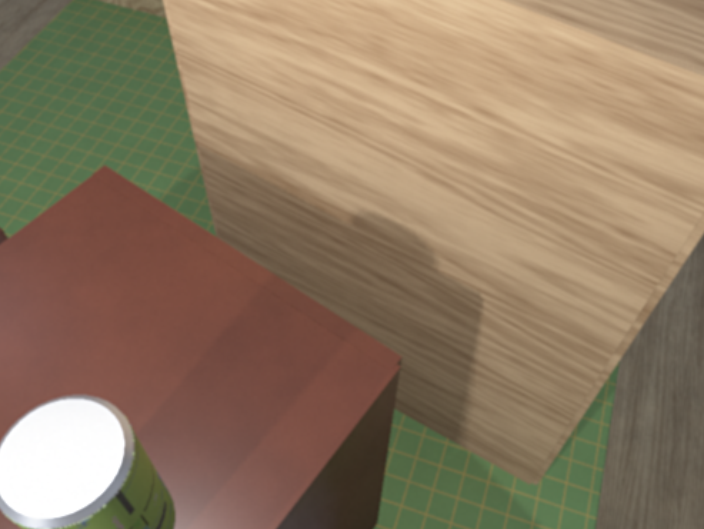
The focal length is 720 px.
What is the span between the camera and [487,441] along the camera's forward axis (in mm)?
850

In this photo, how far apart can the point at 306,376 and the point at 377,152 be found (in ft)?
0.615

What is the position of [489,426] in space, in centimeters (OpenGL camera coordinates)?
(15.6, -18.5, -82.1)

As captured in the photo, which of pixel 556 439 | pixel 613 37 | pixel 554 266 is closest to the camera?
pixel 613 37

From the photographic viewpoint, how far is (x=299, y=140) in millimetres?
624

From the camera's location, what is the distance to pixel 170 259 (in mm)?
575

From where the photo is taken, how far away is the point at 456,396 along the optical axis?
811 millimetres

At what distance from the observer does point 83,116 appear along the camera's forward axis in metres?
1.222

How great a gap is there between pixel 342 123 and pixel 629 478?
49.97 inches

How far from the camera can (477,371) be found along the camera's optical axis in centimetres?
74.4

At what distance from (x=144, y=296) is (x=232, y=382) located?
0.331ft

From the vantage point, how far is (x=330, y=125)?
0.586 m

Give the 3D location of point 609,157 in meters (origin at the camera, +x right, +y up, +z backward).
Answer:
(0.166, 0.068, -0.455)

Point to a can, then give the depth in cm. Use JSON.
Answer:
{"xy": [84, 488], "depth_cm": 35.1}

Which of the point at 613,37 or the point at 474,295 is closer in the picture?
the point at 613,37

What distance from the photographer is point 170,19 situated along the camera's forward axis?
600mm

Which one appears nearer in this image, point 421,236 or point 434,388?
point 421,236

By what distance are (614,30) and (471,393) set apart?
1.554 feet
